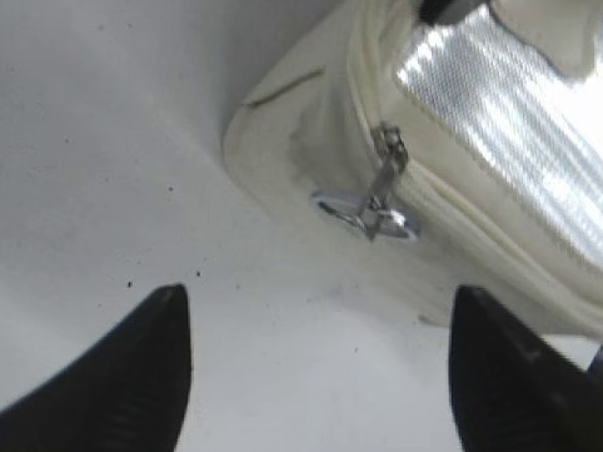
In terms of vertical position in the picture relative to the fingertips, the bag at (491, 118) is further up.
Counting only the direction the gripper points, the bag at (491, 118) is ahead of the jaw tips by 66 mm.
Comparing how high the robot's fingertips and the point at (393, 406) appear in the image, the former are higher.
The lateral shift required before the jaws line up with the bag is 48 mm right.
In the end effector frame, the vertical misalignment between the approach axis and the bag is 26 mm up.
